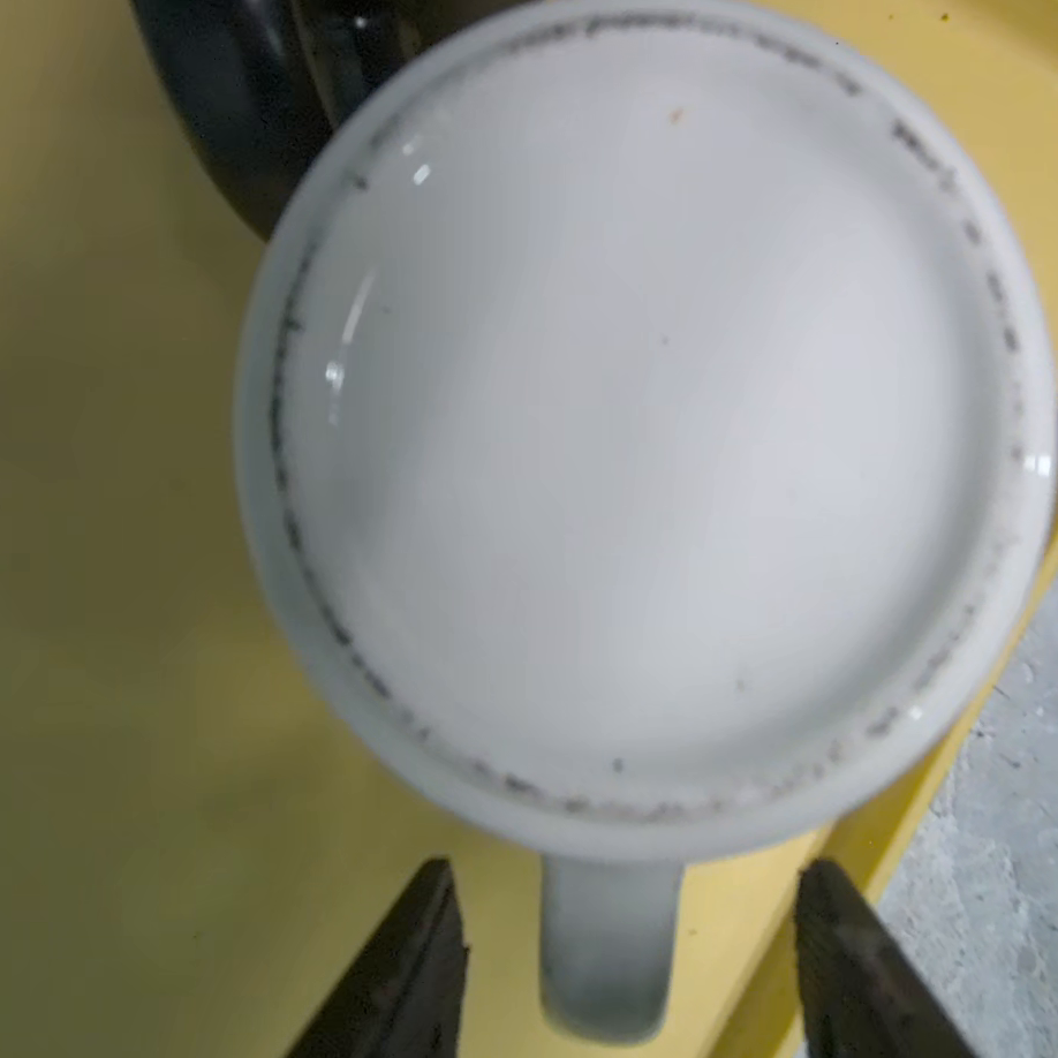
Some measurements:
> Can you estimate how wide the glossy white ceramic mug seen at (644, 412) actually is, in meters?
roughly 0.08 m
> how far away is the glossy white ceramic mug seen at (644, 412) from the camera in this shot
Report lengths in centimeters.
roughly 7 cm
